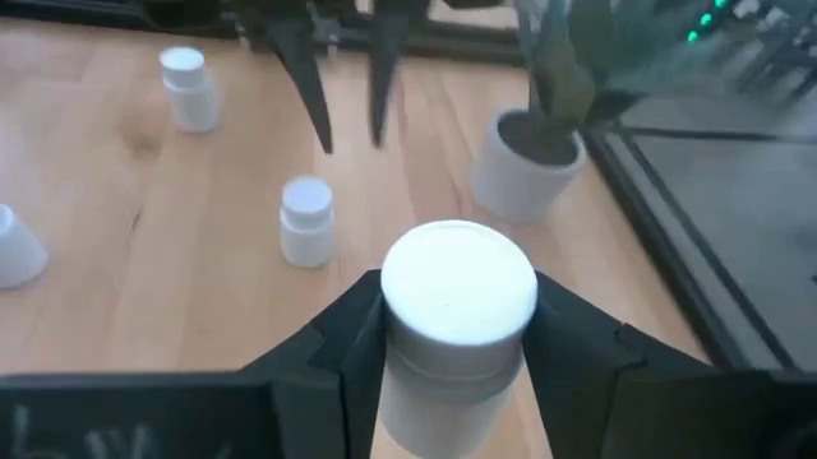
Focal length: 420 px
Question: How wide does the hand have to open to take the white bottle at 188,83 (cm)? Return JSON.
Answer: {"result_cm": 4.0}

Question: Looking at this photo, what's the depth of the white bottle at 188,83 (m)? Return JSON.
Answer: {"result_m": 0.364}

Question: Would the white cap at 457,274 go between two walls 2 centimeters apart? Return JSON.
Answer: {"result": false}

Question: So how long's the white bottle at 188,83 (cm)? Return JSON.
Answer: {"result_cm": 7.7}

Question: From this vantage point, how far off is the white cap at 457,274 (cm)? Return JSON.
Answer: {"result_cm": 9.6}

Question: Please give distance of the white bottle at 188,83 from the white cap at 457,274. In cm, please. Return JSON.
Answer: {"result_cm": 36.6}

